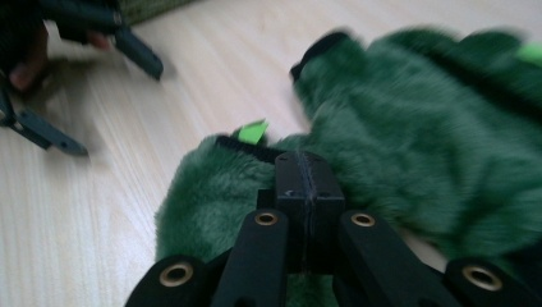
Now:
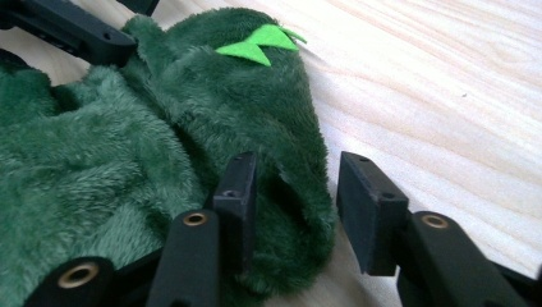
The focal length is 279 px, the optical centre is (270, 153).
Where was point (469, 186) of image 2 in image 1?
out of view
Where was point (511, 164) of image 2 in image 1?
out of view
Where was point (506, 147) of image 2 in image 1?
out of view
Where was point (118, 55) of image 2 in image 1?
moved
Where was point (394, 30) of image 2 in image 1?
out of view
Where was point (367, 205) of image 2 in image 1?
on the gripper
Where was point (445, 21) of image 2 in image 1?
out of view
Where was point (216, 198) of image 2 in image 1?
on the gripper
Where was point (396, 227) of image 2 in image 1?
on the gripper
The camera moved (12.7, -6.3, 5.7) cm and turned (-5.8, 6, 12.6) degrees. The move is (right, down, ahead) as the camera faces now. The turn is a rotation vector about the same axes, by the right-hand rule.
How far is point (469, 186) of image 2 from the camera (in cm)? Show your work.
Match in image 1: out of view, so can't triangulate
Estimated depth ~ 11.4 cm
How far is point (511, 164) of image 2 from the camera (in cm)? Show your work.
Match in image 1: out of view, so can't triangulate
Estimated depth ~ 11.6 cm
